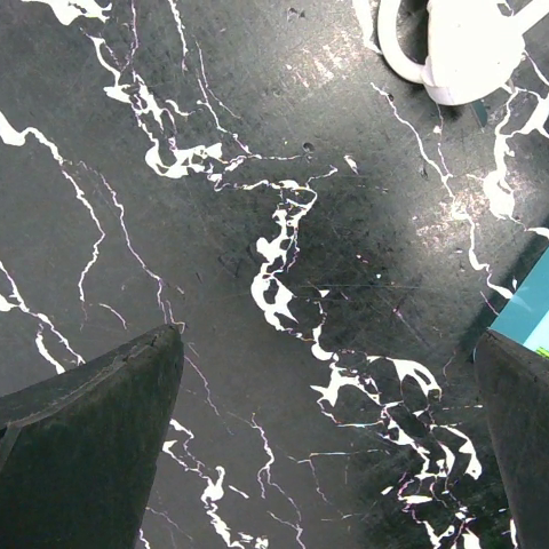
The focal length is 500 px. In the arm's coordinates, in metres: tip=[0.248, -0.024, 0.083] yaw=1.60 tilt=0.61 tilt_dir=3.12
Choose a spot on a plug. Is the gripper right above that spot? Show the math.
Plug: at (477, 45)
Going straight down, the gripper lands at: (324, 277)
Error right in the image: about 0.048 m
Error up in the image: about 0.087 m
Image right, in the arm's axes = (cos(yaw), sin(yaw)) = (cos(1.60), sin(1.60)) = (-0.029, 1.000)
Image up, in the arm's axes = (-sin(yaw), cos(yaw)) = (-1.000, -0.029)
Move = error right * image right + error up * image up = 0.048 * (-0.029, 1.000) + 0.087 * (-1.000, -0.029) = (-0.088, 0.045) m
New position = tip + move = (0.248, -0.024) + (-0.088, 0.045) = (0.160, 0.021) m
Distance to move = sqrt((-0.088)^2 + 0.045^2) = 0.099 m
Lined up (within 0.02 m)? 0.099 >= 0.02, so no
